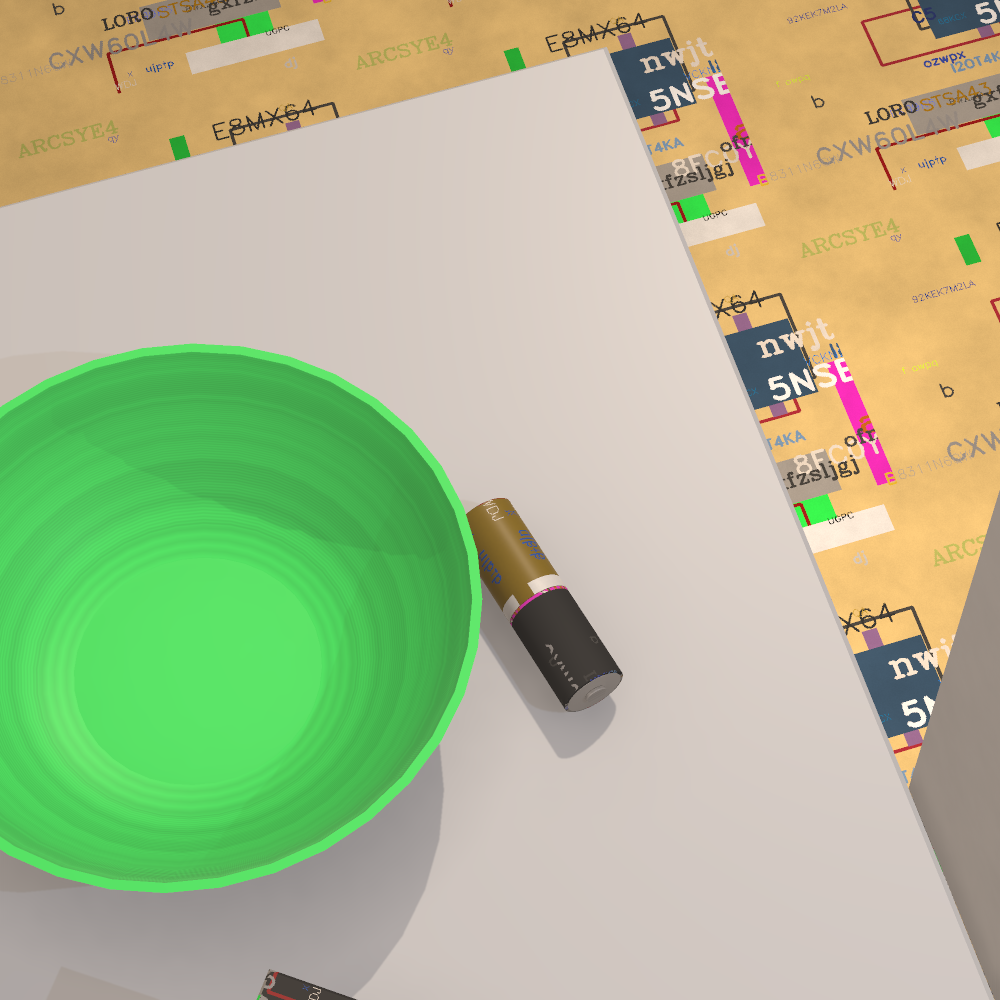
Could you estimate how far the bowl located at [218, 615] is from the camera? Use mm. Roughly is fine.
863 mm
How far into the scene is the spot at [759, 141], counting from the camera? Use mm. Roughly is fine.
2052 mm
distance from camera to the spot at [495, 554]? Use mm. Roughly is fine.
854 mm
Tell me the distance from the camera to the battery located at [541, 608]. Use mm. Roughly is fine.
844 mm
need distance the bowl located at [218, 615] to the battery located at [541, 608]
Use mm. Roughly is fine.
104 mm
What's the as-the-crow-flies distance from the spot at [317, 856] to the spot at [495, 554]? Use mm. Roughly is fine.
109 mm
Need depth of the spot at [147, 705] from the camera. Use mm. Roughly is fine.
849 mm
From this vantage point, how far off is the spot at [255, 417]? Use mm. Roughly is fine.
864 mm
